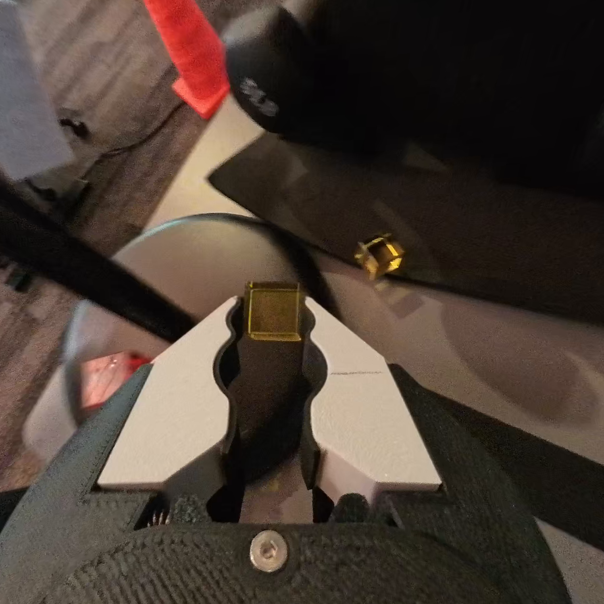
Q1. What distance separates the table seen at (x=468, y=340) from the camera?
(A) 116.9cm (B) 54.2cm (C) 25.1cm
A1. (C) 25.1cm

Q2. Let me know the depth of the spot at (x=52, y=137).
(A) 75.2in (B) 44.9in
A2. (B) 44.9in

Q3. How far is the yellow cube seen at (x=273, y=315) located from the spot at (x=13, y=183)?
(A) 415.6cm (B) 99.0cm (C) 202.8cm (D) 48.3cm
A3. (C) 202.8cm

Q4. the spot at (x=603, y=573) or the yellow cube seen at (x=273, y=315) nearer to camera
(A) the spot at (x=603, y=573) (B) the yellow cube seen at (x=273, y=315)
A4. (B) the yellow cube seen at (x=273, y=315)

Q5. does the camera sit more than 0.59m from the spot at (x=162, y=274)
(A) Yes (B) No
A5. (B) No

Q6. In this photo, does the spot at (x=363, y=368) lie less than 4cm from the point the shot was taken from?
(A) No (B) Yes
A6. (A) No

